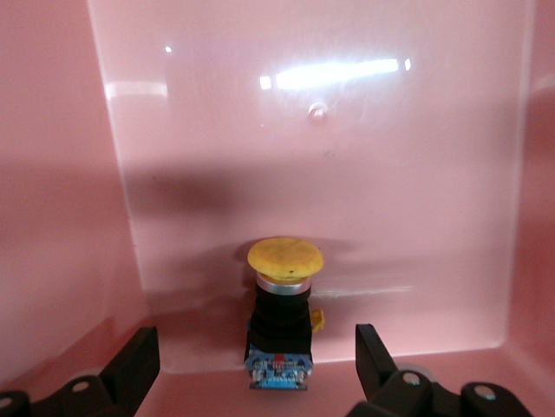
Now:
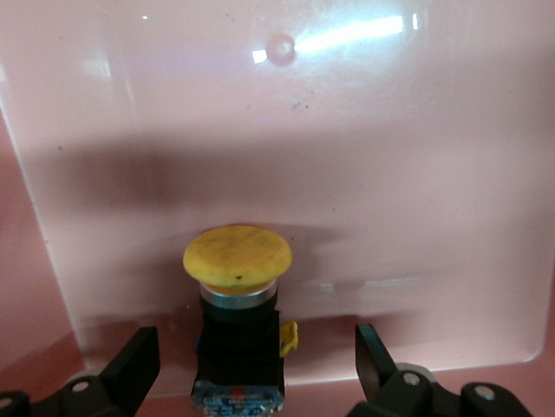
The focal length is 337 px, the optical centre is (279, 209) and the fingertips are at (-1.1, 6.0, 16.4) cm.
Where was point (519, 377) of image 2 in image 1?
[489, 360]
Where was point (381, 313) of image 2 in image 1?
[385, 307]
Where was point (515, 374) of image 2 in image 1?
[485, 358]
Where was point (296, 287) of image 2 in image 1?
[323, 283]
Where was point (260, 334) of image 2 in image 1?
[297, 316]
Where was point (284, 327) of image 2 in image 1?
[313, 313]
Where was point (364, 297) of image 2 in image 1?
[372, 294]
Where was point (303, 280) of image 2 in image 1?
[328, 278]
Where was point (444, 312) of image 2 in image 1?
[430, 308]
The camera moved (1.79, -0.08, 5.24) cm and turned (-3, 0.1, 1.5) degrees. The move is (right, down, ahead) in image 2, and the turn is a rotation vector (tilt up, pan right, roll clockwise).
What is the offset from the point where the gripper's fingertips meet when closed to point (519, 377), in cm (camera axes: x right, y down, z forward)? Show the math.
Same point in image 1: (489, 360)
Lens distortion: small
Without the rotation = (489, 360) rotated by (3, -0.1, -1.5) degrees = (487, 334)
Shift in y = 334 − 377 = -43 px
Pixels from centre = 334 − 209 = 125 px
Depth = (focal length × move down − pixels from centre × move ahead) ÷ shift = (337 × (-0.08) − 125 × 5.24) ÷ (-43) = (-26.96 − 655) ÷ (-43) = -681.96 ÷ (-43) = 15.9 cm
Right of the camera ≈ 11.5 cm
Down from the camera ≈ 8.0 cm
From the fingertips = (right, down, depth) − fingertips = (11.5, 8.0, 15.9) − (-1.1, 6.0, 16.4) = (12.6, 2.0, -0.5) cm
Would closing now pinch that exact spot? no
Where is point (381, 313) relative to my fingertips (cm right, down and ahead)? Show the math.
Same point in image 1: (385, 307)
Lens distortion: small
Without the rotation = (385, 307) rotated by (3, -0.1, -1.5) degrees = (385, 285)
Shift in y = 285 − 313 = -28 px
Pixels from centre = 285 − 209 = 76 px
Depth = (focal length × move down − pixels from centre × move ahead) ÷ shift = (337 × (-0.08) − 76 × 5.24) ÷ (-28) = (-26.96 − 398.24) ÷ (-28) = -425.2 ÷ (-28) = 15.2 cm
Right of the camera = (x − centre x) × depth ÷ focal length = (381 − 279) × 15.2 ÷ 337 = 4.6 cm
Down from the camera = (y − centre y) × depth ÷ focal length = (313 − 209) × 15.2 ÷ 337 = 4.7 cm
From the fingertips = (right, down, depth) − fingertips = (4.6, 4.7, 15.2) − (-1.1, 6.0, 16.4) = (5.7, -1.3, -1.2) cm
Would closing now pinch that exact spot? no
